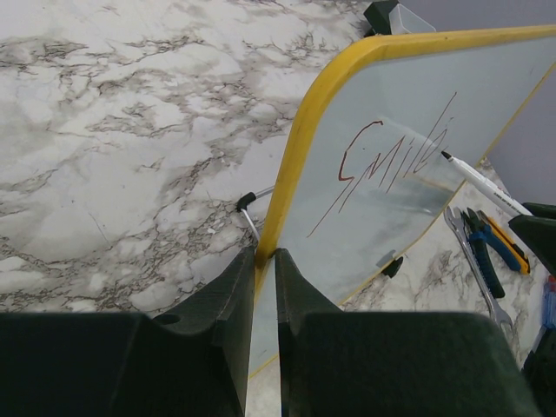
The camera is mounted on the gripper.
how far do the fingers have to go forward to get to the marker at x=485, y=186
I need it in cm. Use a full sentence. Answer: In the gripper's forward direction, the gap from the tips to the marker at x=485, y=186 measures 8.5 centimetres.
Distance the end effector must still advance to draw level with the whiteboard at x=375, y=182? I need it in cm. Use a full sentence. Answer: The forward offset of the whiteboard at x=375, y=182 from the gripper's fingertips along the approach axis is 4.6 centimetres.
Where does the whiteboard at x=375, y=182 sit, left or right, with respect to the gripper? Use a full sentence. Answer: Horizontally, the whiteboard at x=375, y=182 is offset from the gripper to the right.
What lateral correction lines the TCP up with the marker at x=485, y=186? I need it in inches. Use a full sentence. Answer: Lining my fingers up with the marker at x=485, y=186 takes a sideways move of 5.9 inches to the right.
